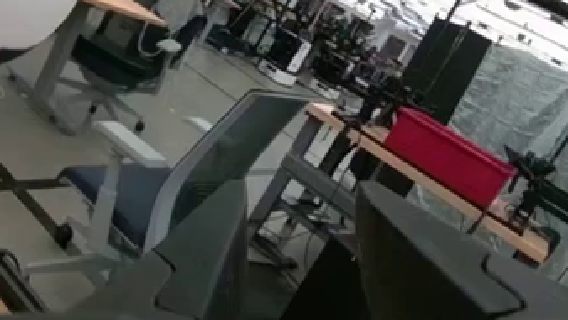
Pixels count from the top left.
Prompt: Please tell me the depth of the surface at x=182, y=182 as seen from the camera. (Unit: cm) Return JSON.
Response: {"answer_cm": 155.0}

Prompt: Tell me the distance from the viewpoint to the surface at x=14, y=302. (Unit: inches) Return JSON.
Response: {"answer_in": 20.0}

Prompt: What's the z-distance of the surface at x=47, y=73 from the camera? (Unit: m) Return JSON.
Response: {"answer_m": 2.990}

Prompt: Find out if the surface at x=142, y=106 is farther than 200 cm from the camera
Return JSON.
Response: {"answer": true}

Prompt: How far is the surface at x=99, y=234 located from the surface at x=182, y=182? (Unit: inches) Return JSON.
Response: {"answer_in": 12.2}

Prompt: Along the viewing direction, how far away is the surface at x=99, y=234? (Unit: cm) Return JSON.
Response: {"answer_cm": 161.1}

